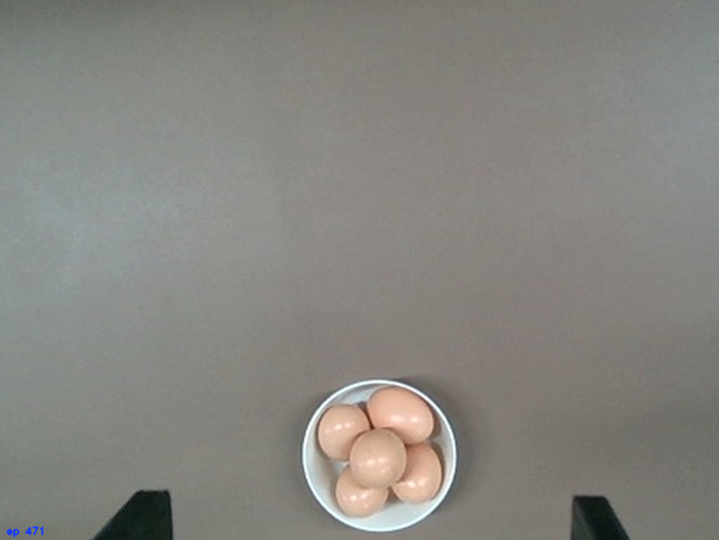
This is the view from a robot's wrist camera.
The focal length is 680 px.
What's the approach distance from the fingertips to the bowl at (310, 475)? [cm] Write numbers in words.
thirty-five centimetres
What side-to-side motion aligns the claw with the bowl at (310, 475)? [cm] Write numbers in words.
left by seven centimetres
